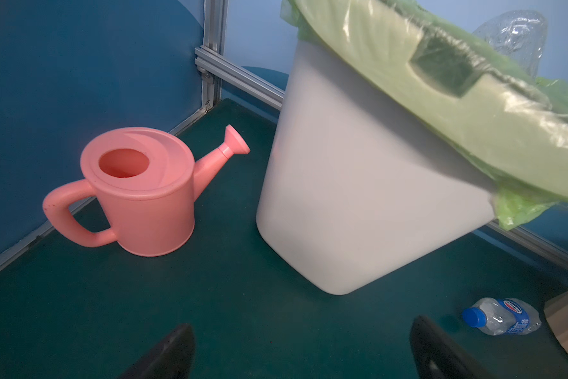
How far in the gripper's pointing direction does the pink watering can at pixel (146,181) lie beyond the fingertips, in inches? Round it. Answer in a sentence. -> In the pointing direction, the distance still to close between the jaws and the pink watering can at pixel (146,181) is 5 in.
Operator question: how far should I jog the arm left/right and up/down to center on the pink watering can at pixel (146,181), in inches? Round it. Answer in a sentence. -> The gripper is lined up with the pink watering can at pixel (146,181) once it moves 6 in left and 1 in up.
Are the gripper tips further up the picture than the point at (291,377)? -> Yes.
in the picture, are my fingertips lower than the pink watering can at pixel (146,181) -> Yes.
